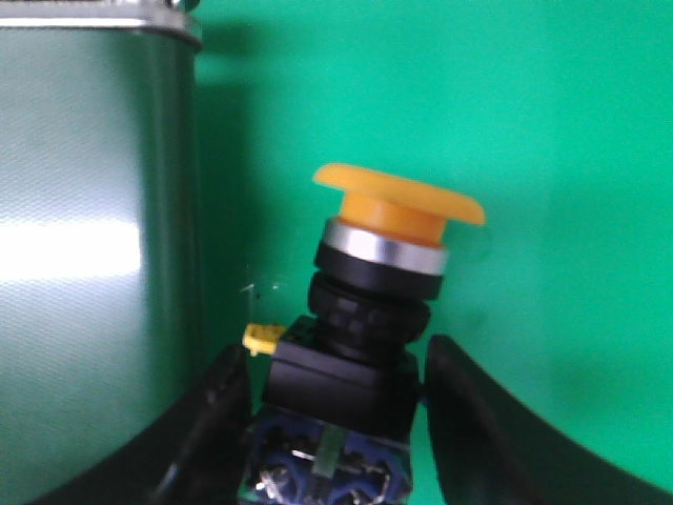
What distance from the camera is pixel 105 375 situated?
0.387 feet

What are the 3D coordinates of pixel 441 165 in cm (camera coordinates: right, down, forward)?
(3.3, -2.5, 16.9)

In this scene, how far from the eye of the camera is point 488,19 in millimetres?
170

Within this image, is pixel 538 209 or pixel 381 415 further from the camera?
pixel 538 209

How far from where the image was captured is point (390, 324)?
10.0cm

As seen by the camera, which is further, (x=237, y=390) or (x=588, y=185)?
(x=588, y=185)

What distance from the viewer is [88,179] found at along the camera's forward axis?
11.8cm

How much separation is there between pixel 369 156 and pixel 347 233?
7.1cm

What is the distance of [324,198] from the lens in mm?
167

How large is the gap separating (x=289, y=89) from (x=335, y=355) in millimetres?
99

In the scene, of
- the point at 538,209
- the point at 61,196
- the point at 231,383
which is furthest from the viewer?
the point at 538,209

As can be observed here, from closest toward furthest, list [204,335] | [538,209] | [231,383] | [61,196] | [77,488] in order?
[77,488] → [231,383] → [61,196] → [204,335] → [538,209]

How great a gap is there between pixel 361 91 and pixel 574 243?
86 millimetres

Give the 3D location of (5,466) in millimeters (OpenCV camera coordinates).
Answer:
(-74, 50, 114)

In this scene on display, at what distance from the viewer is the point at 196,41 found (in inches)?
5.27

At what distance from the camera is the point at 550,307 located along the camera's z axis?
170 millimetres

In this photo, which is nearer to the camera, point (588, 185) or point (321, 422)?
point (321, 422)

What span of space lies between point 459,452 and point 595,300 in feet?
0.361

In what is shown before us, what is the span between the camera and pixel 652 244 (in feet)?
0.565

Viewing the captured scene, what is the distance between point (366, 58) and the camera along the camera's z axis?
168mm

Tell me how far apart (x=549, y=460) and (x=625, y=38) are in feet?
0.505

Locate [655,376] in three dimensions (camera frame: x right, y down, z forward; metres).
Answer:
(0.105, 0.045, 0.173)
